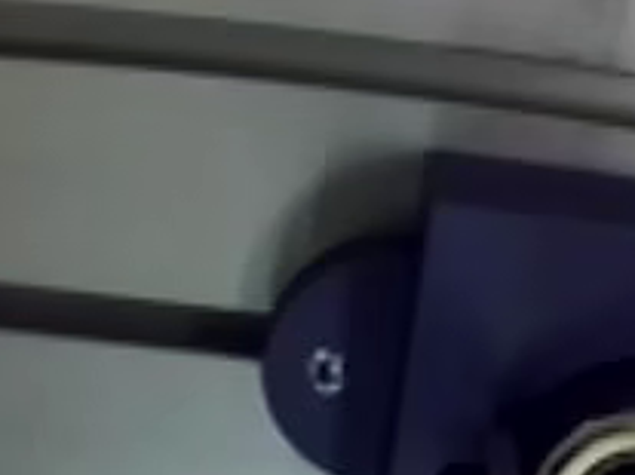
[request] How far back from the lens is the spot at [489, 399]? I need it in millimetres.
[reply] 178 millimetres
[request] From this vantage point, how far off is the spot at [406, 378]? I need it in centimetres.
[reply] 17.8 centimetres
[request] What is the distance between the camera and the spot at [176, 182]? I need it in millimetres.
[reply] 194 millimetres
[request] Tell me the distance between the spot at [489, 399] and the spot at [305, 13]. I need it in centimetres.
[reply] 6.6 centimetres
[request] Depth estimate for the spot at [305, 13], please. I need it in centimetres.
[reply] 18.2 centimetres
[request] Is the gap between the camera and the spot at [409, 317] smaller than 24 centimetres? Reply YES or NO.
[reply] YES
